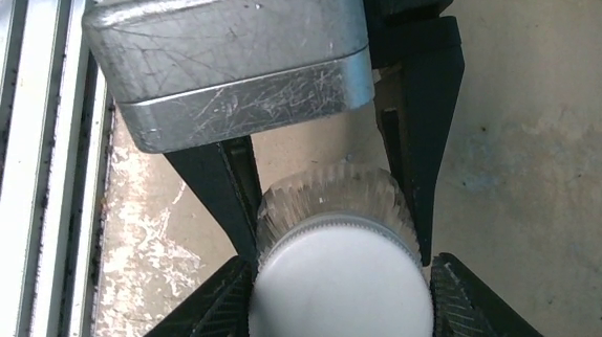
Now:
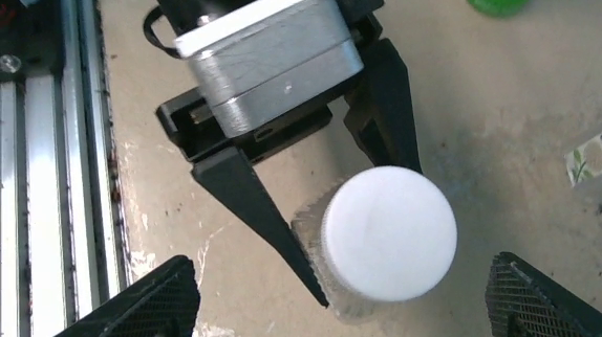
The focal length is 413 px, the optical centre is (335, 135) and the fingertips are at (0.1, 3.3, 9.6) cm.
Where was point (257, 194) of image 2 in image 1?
[220, 168]
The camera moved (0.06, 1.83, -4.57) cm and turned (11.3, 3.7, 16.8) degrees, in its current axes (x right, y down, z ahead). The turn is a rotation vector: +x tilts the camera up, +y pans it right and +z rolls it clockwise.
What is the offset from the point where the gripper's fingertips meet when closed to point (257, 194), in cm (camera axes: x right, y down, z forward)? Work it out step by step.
Same point in image 1: (220, 168)
Lens distortion: small
With the camera's turn undone = (220, 168) rotated by (-11.3, -3.7, -16.8) degrees = (213, 291)
Parallax in y = 291 - 194 = 97 px
Pixels from centre = 291 - 135 = 156 px
Depth = (focal length × move down - pixels from centre × move ahead) / parallax = (413 × 1.83 - 156 × (-4.57)) / 97 = (755.79 - (-712.92)) / 97 = 1468.71 / 97 = 15.1 cm
Right of the camera = (x - centre x) × depth / focal length = (257 - 335) × 15.1 / 413 = -2.9 cm
Down from the camera = (y - centre y) × depth / focal length = (194 - 135) × 15.1 / 413 = 2.2 cm
Offset = (right, down, depth) - fingertips = (-2.9, 2.2, 15.1) - (0.1, 3.3, 9.6) = (-3.0, -1.1, 5.5) cm
Would the fingertips close on that exact spot? no
